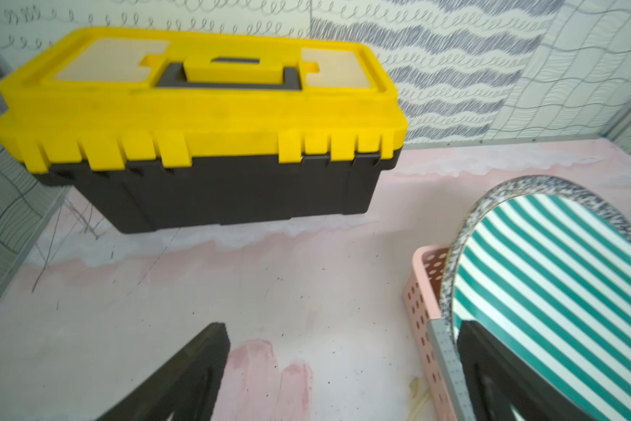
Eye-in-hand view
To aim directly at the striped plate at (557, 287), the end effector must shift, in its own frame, down.
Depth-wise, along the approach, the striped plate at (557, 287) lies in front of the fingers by 12 cm.
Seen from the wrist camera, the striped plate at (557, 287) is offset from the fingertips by 22 cm to the right.
